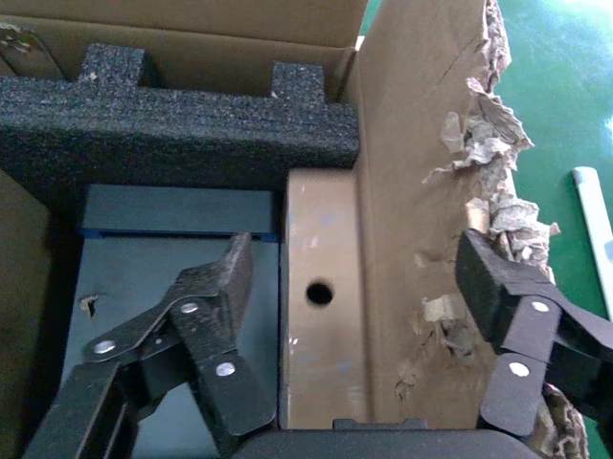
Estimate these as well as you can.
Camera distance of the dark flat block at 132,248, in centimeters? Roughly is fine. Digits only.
37
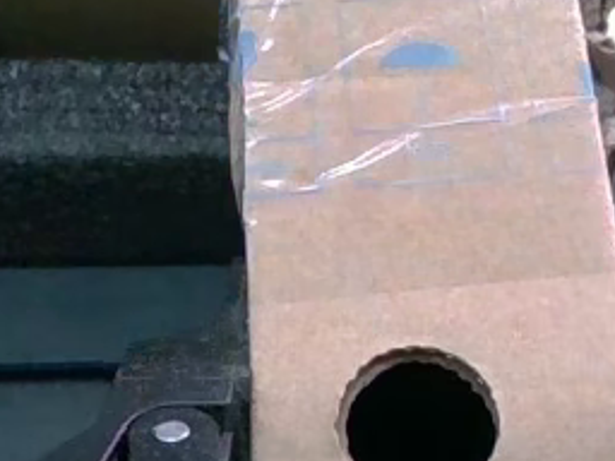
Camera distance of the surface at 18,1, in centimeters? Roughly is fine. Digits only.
41
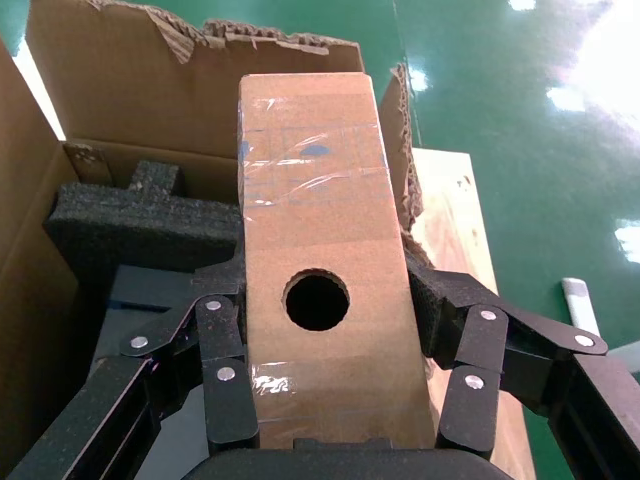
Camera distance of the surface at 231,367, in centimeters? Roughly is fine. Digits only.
9
